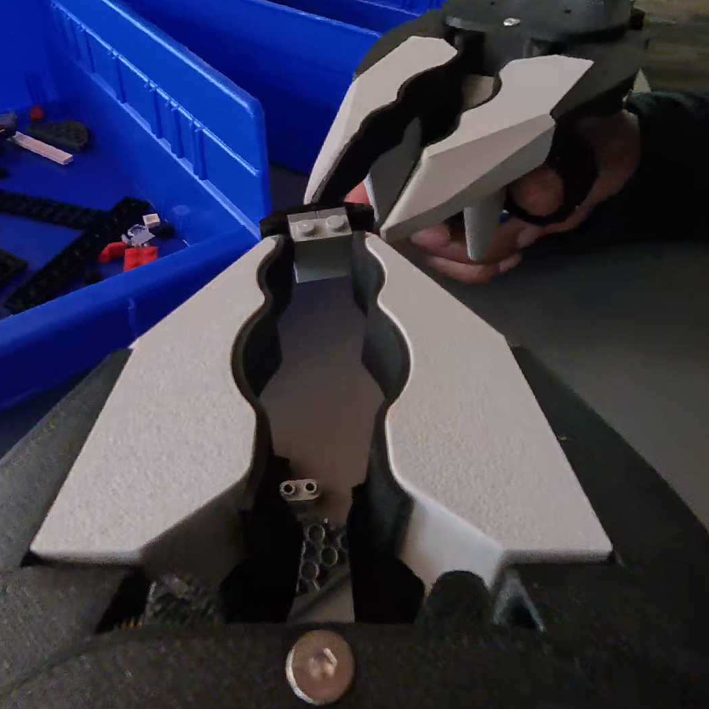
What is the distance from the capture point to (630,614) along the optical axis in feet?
0.209

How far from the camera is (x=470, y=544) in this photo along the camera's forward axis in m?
0.069

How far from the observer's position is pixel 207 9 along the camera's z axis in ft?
0.948

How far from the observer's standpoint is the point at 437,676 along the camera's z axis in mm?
54

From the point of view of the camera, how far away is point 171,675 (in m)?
0.052

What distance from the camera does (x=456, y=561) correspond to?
0.229 ft

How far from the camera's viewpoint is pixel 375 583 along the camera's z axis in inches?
7.59

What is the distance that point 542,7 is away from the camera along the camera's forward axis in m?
0.204

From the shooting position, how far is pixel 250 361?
0.319 feet
